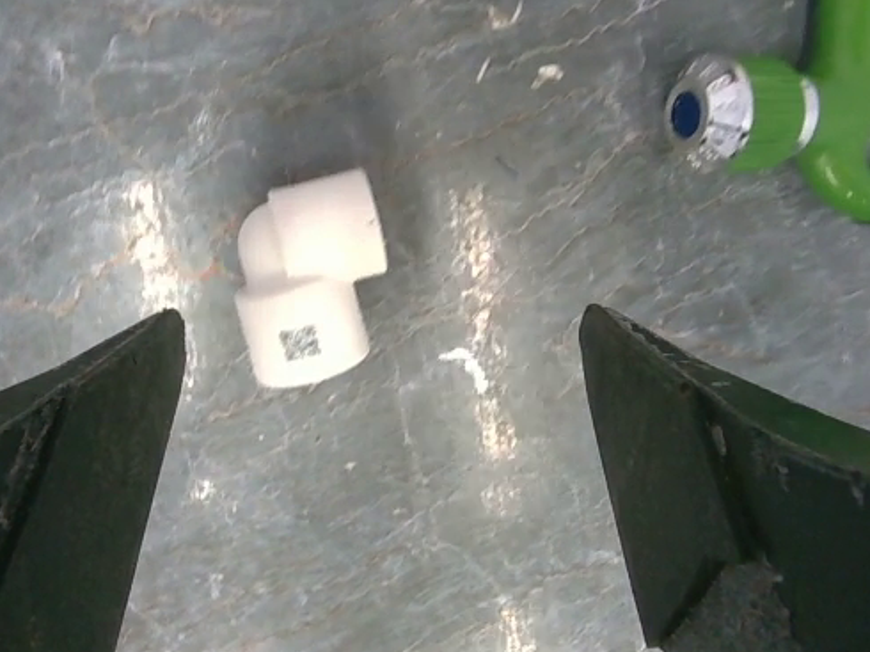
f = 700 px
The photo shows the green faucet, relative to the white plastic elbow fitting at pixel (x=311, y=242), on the right.
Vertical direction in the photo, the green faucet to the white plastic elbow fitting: down.
